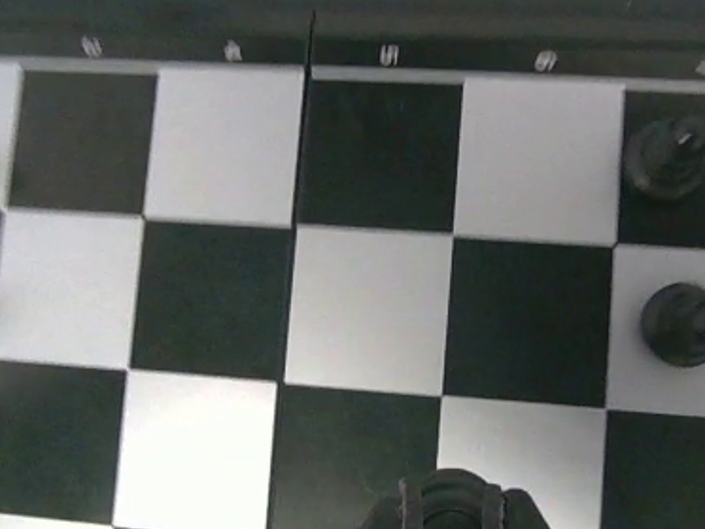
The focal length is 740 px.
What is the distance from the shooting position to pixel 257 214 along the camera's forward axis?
0.154 m

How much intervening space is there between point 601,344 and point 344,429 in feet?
0.172

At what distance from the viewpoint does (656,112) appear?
0.140 meters

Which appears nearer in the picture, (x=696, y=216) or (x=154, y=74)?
(x=696, y=216)

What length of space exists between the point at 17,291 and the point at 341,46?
85 mm

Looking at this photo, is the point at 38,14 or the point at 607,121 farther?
the point at 38,14

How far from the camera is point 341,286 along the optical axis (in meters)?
0.149

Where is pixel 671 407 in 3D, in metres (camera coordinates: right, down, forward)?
(0.060, 0.027, 0.134)

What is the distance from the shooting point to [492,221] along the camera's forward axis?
14.4cm

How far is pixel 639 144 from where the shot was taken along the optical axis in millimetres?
134

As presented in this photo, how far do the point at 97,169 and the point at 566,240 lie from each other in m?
0.098

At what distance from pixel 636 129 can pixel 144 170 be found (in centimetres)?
10.1

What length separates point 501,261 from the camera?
14.3cm

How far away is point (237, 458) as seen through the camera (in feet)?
0.491

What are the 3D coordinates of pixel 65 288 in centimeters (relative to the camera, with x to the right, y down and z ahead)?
(-5.9, 0.5, 16.0)

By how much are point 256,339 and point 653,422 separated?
0.079 metres

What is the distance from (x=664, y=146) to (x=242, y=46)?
0.088 metres

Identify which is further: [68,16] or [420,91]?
[68,16]

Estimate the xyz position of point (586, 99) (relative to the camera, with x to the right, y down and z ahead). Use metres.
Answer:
(0.046, -0.033, 0.143)

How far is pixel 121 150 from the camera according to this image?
6.35 inches

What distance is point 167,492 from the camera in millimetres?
152
